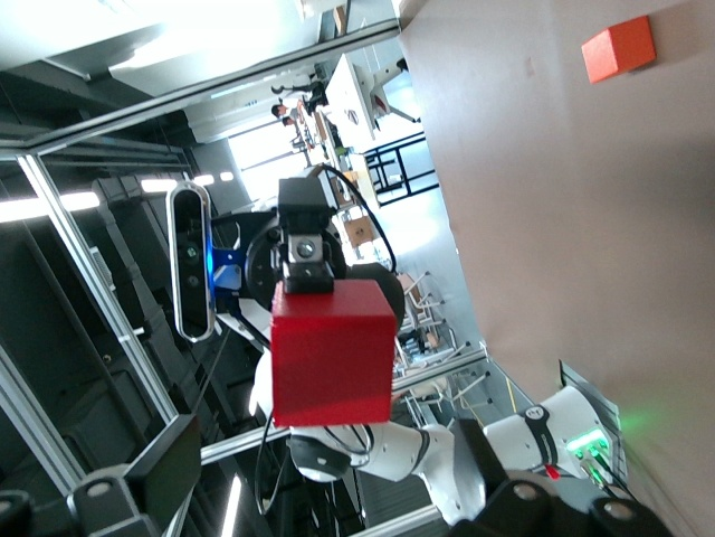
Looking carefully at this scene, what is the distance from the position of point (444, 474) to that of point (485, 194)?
0.670 metres

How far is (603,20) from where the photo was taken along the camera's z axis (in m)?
0.540

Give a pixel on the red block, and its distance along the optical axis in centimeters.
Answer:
(333, 352), 19.7 centimeters

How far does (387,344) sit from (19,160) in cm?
155.3

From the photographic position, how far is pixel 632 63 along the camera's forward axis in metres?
0.489

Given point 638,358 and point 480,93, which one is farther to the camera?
point 480,93

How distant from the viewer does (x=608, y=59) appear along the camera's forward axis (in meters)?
0.495

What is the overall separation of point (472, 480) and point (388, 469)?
0.737 metres

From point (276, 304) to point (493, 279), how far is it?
45.09 inches

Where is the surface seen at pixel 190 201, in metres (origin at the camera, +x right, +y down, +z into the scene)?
(-0.123, -0.050, 0.313)

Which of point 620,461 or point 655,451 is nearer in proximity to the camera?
point 655,451

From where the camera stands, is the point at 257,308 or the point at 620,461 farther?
the point at 620,461

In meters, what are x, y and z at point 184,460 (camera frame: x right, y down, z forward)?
(-0.056, 0.060, 0.136)

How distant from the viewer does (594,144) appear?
635mm

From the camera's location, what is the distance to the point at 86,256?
1.403 metres

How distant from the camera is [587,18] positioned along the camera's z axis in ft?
1.856

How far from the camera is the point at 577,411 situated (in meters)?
0.912

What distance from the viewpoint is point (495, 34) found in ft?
2.612
